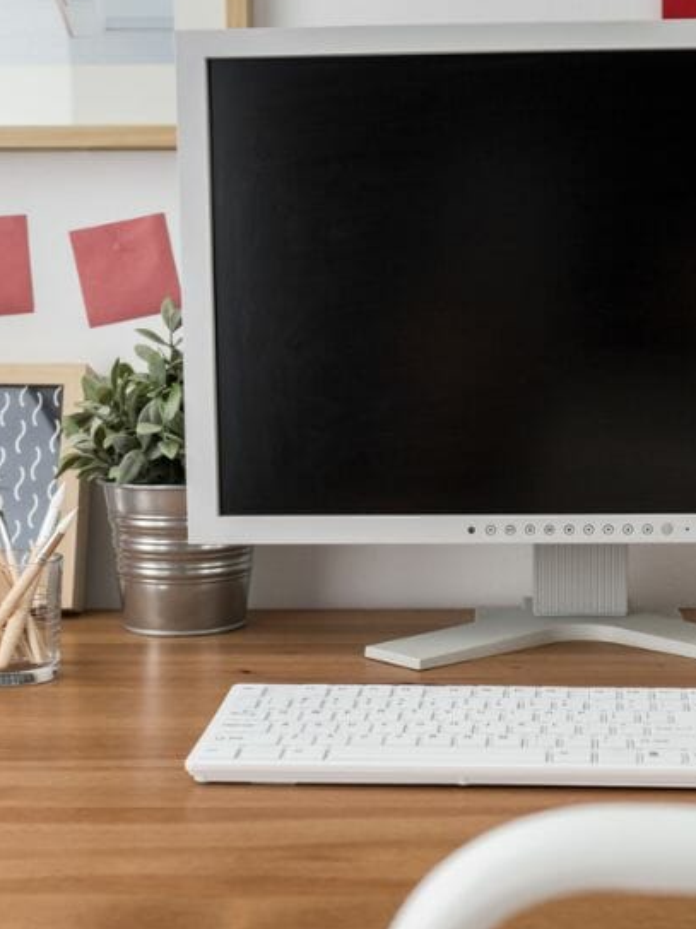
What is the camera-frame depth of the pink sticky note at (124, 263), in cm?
137.3
